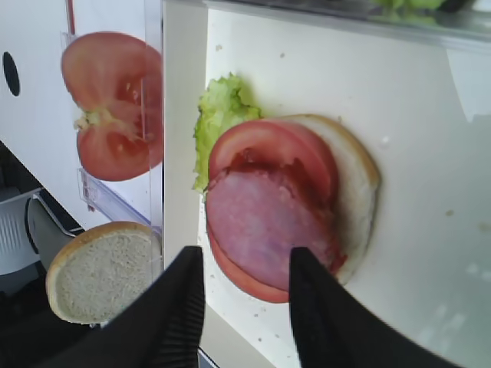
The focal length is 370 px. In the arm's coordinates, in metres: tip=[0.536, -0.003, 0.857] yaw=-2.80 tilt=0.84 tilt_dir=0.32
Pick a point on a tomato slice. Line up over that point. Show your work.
Tomato slice: pixel (269, 153)
Going straight down, the gripper lands at: (332, 229)
Error right in the image ≈ -0.033 m
Error up in the image ≈ 0.023 m
Image right, in the arm's axes = (cos(yaw), sin(yaw)) = (cos(-2.80), sin(-2.80)) = (-0.942, -0.335)
Image up, in the arm's axes = (-sin(yaw), cos(yaw)) = (0.335, -0.942)
Move = error right × image right + error up × image up = -0.033 × (-0.942, -0.335) + 0.023 × (0.335, -0.942) = (0.039, -0.011) m
Target = tip + move = (0.536, -0.003) + (0.039, -0.011) = (0.575, -0.014) m
Length of the move = √(0.039² + (-0.011)²) = 0.041 m
Lined up before moving (within 0.02 m)? 0.041 ≥ 0.02, so no
